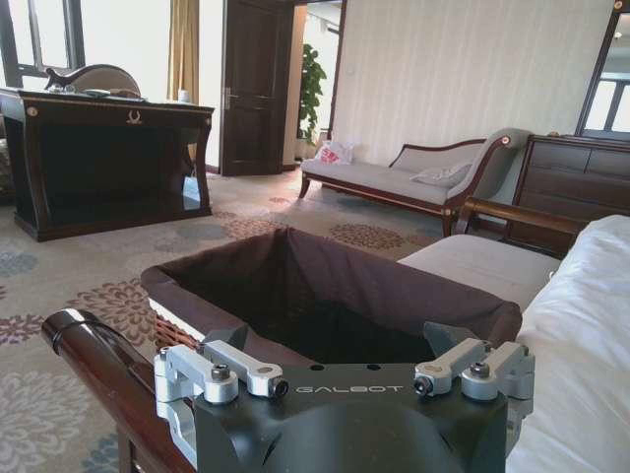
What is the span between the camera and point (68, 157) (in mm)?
2371

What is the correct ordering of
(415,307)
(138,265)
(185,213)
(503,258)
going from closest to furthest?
(415,307)
(503,258)
(138,265)
(185,213)

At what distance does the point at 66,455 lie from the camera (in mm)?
950

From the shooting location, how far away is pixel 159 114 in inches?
94.09

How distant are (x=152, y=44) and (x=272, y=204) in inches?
90.66

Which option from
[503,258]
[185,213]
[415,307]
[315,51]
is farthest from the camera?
[315,51]

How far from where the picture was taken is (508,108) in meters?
3.17

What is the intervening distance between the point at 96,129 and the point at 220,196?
118.7cm

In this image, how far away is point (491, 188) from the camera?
302.8 centimetres

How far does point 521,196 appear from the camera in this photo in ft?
9.39

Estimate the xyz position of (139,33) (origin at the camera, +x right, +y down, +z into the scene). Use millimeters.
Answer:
(-1824, -2135, 3970)

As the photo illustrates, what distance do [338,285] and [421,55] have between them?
11.368 feet

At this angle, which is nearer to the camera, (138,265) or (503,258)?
(503,258)

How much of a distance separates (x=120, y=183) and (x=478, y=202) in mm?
2331

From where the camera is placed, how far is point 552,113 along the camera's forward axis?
2.99 metres

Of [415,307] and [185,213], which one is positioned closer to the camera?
[415,307]

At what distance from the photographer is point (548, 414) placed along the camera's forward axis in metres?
0.35

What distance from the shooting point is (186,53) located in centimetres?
411.3

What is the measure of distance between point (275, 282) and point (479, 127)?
319.9 centimetres

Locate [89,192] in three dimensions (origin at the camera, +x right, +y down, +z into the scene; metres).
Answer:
(-1.503, -0.320, 2.551)

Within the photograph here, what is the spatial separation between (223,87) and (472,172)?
2.71m

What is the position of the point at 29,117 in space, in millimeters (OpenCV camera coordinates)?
(-1434, -615, 1923)
